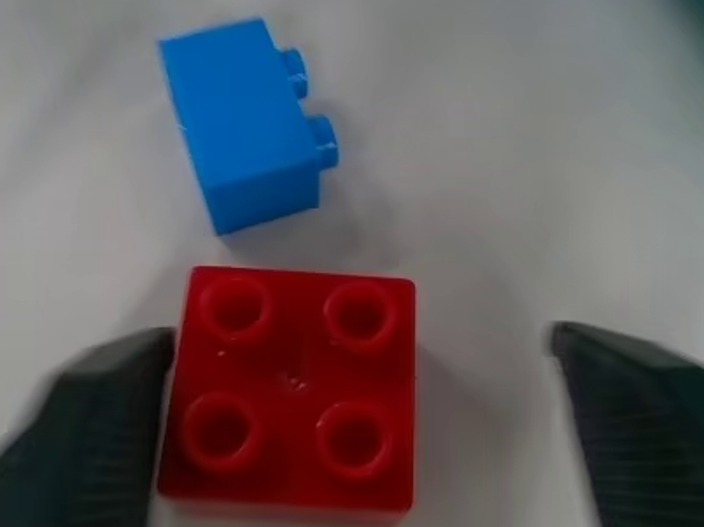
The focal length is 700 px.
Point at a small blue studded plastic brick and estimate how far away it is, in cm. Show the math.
Pixel: (244, 123)
Edges: (224, 26), (284, 216)
Size in pixels = sqrt((284 - 224)**2 + (216 - 26)**2) = 199 px
True size ~ 3.4 cm
Distance = focal length * true size / size in pixels = 700 * 3.4 / 199 = 12.0 cm
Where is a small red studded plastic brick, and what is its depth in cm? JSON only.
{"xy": [291, 394], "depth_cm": 9.1}
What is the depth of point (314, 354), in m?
0.09
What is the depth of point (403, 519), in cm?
9.3
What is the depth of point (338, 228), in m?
0.12
